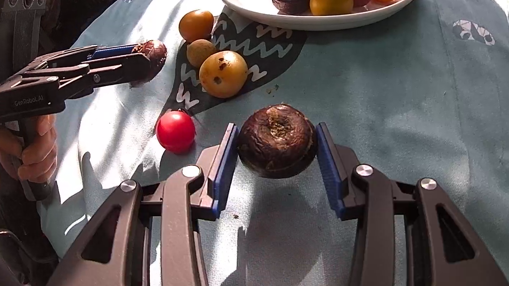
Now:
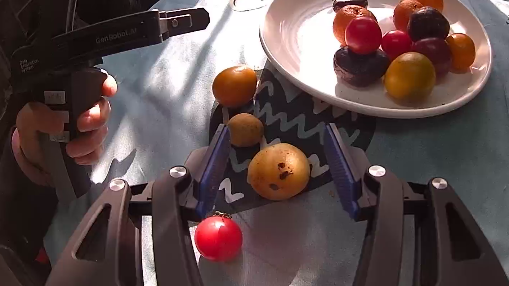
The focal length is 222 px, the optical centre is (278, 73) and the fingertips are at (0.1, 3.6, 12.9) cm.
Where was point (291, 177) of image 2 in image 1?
[229, 68]
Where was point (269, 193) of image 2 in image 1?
[215, 88]
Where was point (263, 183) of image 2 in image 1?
[209, 77]
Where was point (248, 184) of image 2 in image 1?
[202, 90]
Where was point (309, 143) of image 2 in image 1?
[251, 58]
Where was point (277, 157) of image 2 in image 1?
[219, 55]
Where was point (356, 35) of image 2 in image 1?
out of view
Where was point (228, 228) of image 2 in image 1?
[183, 120]
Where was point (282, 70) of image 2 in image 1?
[233, 6]
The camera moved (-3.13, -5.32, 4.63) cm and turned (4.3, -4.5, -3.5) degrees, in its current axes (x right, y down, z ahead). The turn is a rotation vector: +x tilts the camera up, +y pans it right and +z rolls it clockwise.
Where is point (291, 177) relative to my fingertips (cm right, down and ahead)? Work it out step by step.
Same point in image 1: (229, 68)
Lens distortion: too large to triangulate
Depth by eye: about 11.7 cm
Right of the camera: about 0.7 cm
Down from the camera: about 6.0 cm
Offset = (right, down, depth) - fingertips = (0.7, 6.0, 11.7) - (0.1, 3.6, 12.9) = (0.6, 2.4, -1.2) cm
If I closed now, would that point be between the fingertips? no
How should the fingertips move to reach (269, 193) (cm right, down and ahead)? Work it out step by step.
Same point in image 1: (215, 88)
Lens distortion: too large to triangulate
Depth by eye: about 12.2 cm
Right of the camera: about -0.5 cm
Down from the camera: about 7.4 cm
Offset = (right, down, depth) - fingertips = (-0.5, 7.4, 12.2) - (0.1, 3.6, 12.9) = (-0.6, 3.8, -0.7) cm
If I closed now, would that point be between the fingertips? no
